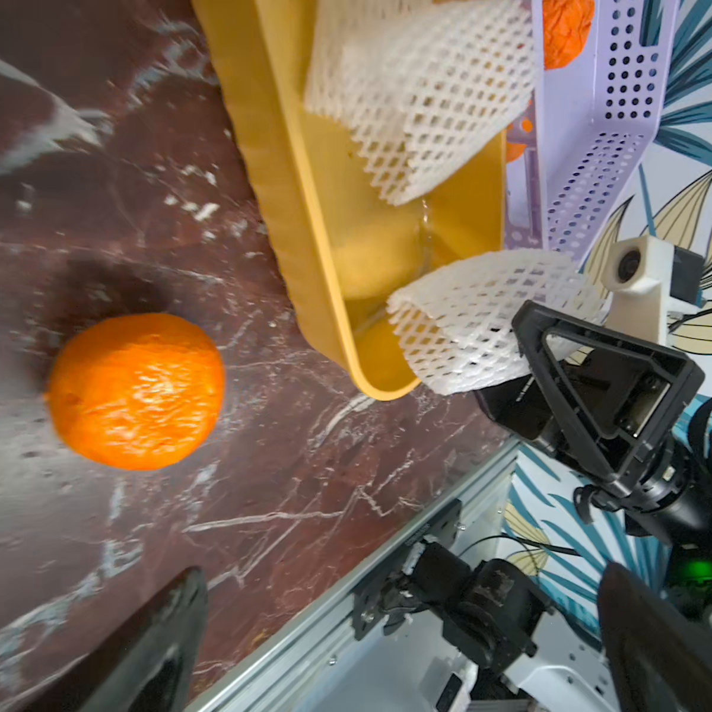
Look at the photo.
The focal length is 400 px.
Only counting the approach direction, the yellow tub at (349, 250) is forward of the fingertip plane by 207 mm.
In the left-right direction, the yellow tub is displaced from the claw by 35 mm left.
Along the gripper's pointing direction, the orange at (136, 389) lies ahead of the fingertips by 69 mm.
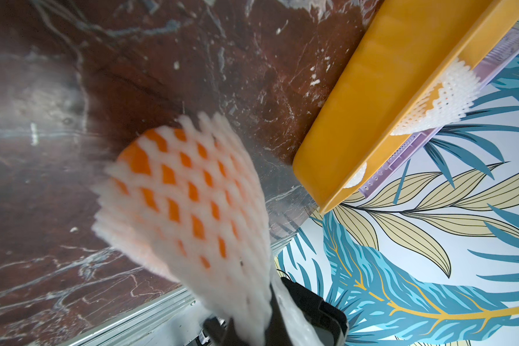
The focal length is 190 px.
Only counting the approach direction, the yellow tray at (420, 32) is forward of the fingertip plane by 88 mm.
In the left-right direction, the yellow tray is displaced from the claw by 107 mm right.
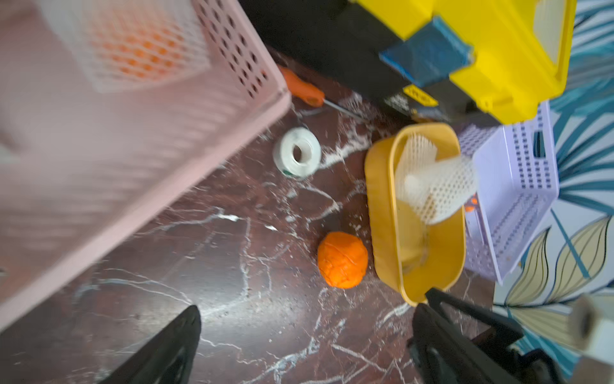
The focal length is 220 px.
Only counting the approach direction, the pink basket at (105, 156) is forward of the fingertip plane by 126 mm.
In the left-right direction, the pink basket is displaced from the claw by 183 mm left.
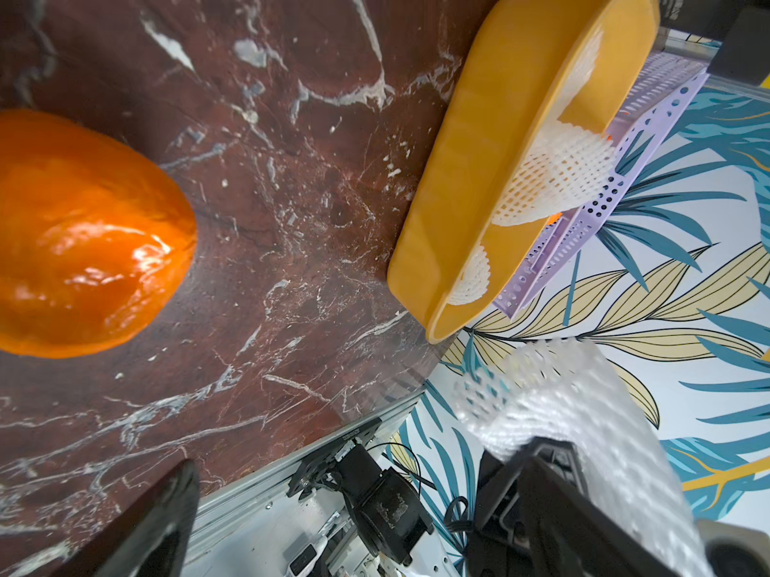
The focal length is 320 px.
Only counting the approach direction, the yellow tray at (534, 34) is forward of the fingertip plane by 141 mm.
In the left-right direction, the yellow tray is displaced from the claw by 91 mm right.
